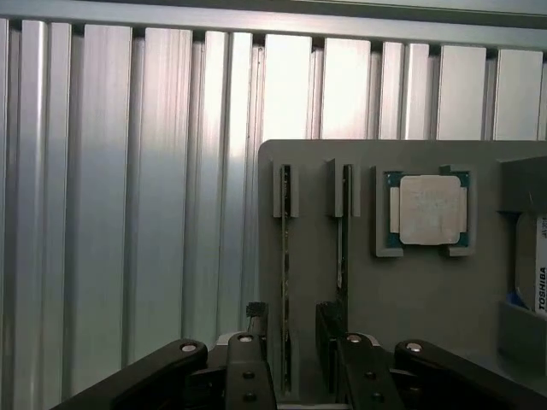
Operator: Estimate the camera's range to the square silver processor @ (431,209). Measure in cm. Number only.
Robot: 20.7
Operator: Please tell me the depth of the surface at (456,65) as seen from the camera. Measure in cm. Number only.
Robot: 22.7
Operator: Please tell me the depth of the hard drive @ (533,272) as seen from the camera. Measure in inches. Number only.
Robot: 7.9
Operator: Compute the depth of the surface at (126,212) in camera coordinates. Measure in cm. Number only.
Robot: 22.4
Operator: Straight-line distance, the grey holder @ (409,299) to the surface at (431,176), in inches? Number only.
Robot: 3.2
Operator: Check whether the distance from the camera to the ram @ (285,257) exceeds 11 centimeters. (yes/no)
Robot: Yes
